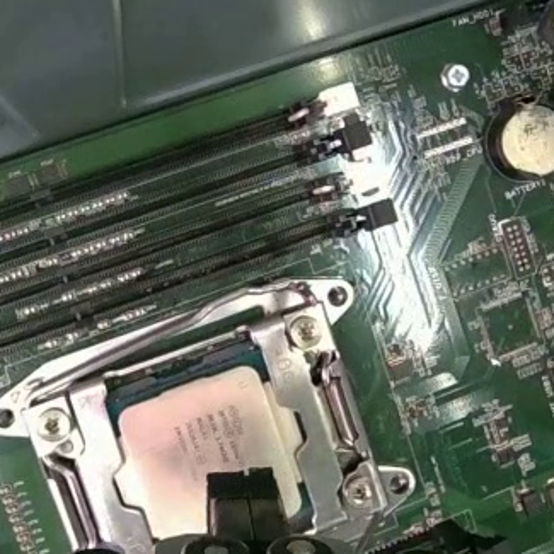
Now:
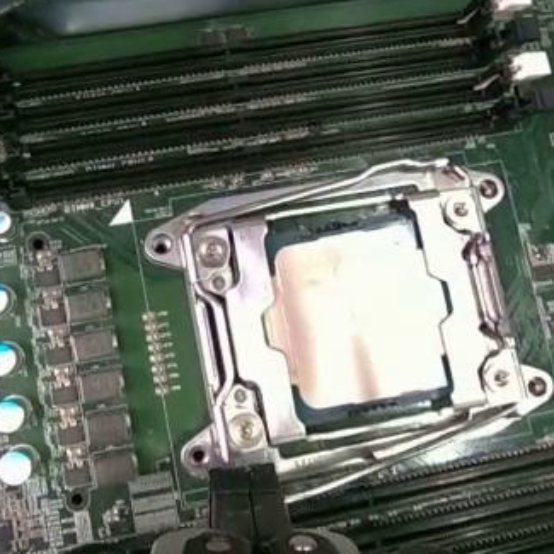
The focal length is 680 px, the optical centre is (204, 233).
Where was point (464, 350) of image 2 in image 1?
[321, 473]
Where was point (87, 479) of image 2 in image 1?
out of view
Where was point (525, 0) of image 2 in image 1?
[351, 104]
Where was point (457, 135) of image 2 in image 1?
[301, 242]
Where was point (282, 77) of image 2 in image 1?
[101, 219]
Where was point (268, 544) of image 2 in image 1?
on the gripper
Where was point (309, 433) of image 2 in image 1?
out of view
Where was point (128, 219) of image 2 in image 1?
out of view
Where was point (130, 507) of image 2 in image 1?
out of view
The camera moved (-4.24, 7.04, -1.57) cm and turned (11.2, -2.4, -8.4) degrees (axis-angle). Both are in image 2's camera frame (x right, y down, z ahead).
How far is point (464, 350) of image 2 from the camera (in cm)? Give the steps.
Same point in image 1: (321, 473)
Lens distortion: small
Without the rotation = (321, 473) rotated by (-11.2, 2.4, 8.4) degrees = (313, 657)
Shift in y = 657 - 350 = 307 px
Pixels from centre = 657 - 233 = 424 px
Depth = (focal length * move down - pixels from centre * move ahead) / shift = (680 * 7.04 - 424 * (-1.57)) / 307 = (4787.2 - (-665.68)) / 307 = 5452.88 / 307 = 17.8 cm
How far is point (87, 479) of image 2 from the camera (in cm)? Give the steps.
Same point in image 1: out of view, so can't triangulate
Depth by eye: about 17.0 cm
